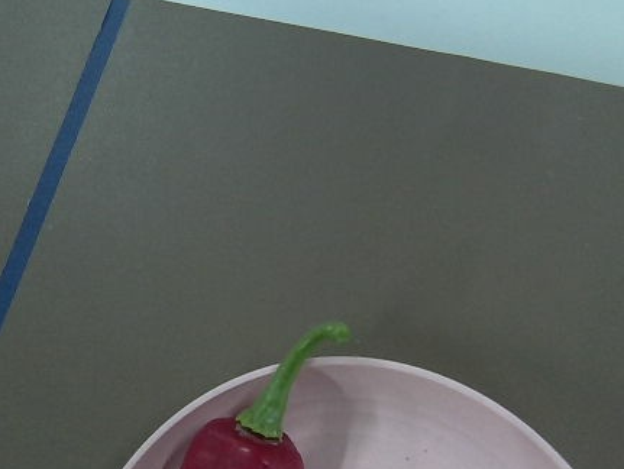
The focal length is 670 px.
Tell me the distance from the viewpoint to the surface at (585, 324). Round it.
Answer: 27 centimetres.
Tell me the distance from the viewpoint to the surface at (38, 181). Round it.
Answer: 32 centimetres.
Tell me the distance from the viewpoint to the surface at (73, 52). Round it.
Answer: 34 centimetres.
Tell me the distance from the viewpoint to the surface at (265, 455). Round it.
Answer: 23 centimetres.
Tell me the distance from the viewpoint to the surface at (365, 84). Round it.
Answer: 31 centimetres.
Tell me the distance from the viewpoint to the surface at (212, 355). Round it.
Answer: 29 centimetres.
